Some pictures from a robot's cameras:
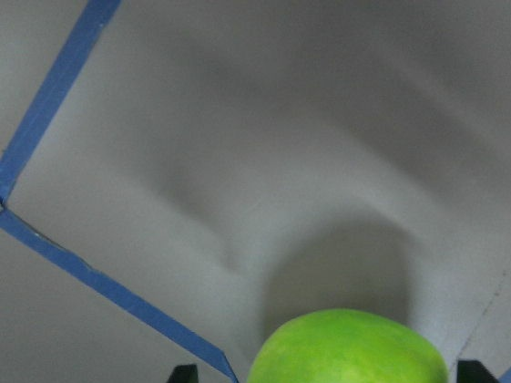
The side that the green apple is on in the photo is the right.
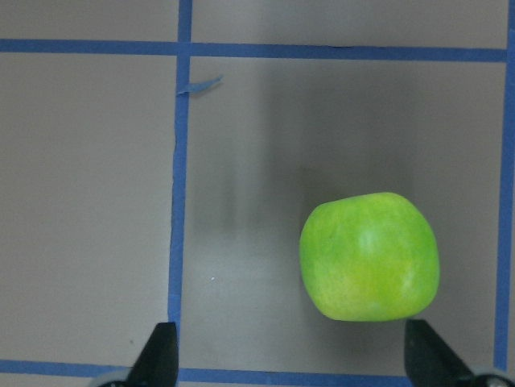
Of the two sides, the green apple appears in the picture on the right.
